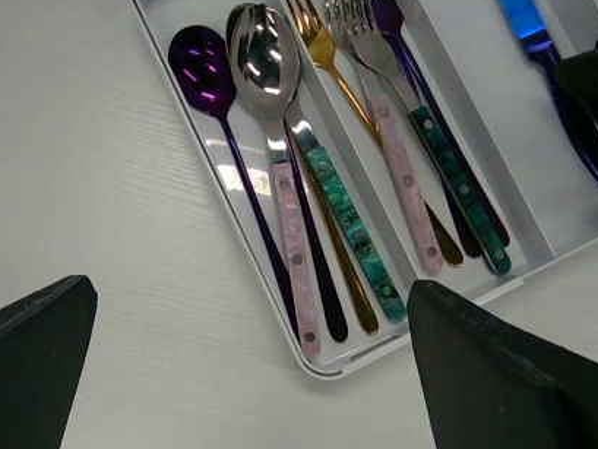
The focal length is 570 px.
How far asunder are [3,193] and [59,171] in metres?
0.036

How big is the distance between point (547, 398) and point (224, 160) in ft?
0.970

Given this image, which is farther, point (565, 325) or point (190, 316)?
point (565, 325)

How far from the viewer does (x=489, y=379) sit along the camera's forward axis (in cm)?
9.8

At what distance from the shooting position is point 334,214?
350 millimetres

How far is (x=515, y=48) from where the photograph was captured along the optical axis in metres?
0.389

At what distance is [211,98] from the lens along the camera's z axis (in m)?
0.346

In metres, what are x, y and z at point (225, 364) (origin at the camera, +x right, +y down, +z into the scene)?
(-0.044, 0.084, 0.341)

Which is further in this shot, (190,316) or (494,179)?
(494,179)

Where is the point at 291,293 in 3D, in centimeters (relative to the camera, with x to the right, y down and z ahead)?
(-0.5, 4.1, 34.4)

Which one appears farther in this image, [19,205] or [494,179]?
[494,179]

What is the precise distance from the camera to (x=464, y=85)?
0.357 m

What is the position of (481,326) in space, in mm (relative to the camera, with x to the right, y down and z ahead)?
(34, 19, 108)

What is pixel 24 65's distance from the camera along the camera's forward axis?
1.175ft

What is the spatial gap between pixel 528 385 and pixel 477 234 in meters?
0.285

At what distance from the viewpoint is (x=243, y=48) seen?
339 mm

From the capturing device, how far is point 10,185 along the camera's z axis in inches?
13.59

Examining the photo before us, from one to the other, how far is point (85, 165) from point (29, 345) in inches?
10.30

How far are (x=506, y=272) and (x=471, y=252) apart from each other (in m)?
0.025

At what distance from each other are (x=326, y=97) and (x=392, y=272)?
0.114 metres

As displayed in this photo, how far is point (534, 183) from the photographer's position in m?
0.376
